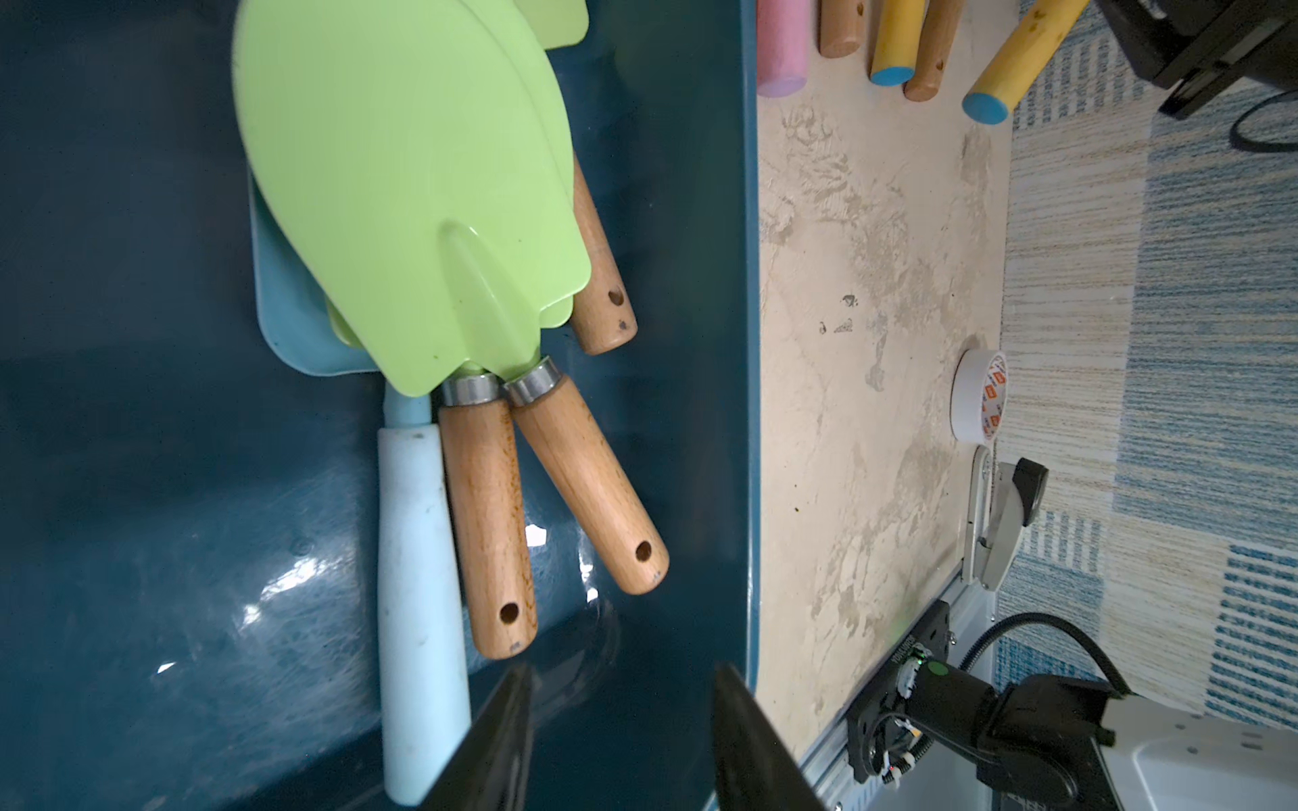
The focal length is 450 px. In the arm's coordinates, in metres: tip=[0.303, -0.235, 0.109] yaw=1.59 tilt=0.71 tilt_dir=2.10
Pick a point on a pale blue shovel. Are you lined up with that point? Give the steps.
Pale blue shovel: at (418, 561)
Spot straight below the gripper: (504, 533)
Error right in the image ≈ -0.025 m
Error up in the image ≈ -0.004 m
Image right, in the arm's axes = (cos(yaw), sin(yaw)) = (cos(1.59), sin(1.59)) = (-0.019, 1.000)
Image up, in the arm's axes = (-sin(yaw), cos(yaw)) = (-1.000, -0.019)
Move = error right × image right + error up × image up = -0.025 × (-0.019, 1.000) + (-0.004) × (-1.000, -0.019) = (0.004, -0.025) m
New position = tip + move = (0.303, -0.235) + (0.004, -0.025) = (0.307, -0.260) m
Distance to move = √(0.004² + (-0.025)²) = 0.025 m
Lined up (within 0.02 m)? 0.025 ≥ 0.02, so no
